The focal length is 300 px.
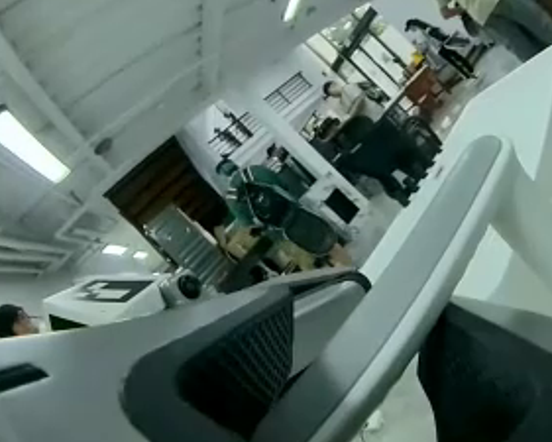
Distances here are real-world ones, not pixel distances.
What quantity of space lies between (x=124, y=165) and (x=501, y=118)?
3.865 m

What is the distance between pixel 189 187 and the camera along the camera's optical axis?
4525 millimetres

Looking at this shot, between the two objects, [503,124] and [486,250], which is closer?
[486,250]

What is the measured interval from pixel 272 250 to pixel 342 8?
3726mm

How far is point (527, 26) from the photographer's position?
136.0 centimetres

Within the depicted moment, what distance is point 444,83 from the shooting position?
399.5 centimetres

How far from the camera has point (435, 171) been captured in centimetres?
132.5

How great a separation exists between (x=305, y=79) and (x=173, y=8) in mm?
2905

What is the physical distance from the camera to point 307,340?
15.0 cm

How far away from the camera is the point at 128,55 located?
2456 millimetres

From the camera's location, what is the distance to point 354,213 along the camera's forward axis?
370.6cm

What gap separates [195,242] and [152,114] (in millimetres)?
1686

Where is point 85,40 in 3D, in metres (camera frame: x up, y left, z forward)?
(1.263, 1.547, 1.939)

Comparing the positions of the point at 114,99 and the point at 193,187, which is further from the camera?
the point at 193,187

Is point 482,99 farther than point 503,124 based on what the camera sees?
Yes

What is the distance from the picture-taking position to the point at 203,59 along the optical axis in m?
3.182

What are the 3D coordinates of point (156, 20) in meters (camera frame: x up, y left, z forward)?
(1.694, 1.169, 2.294)
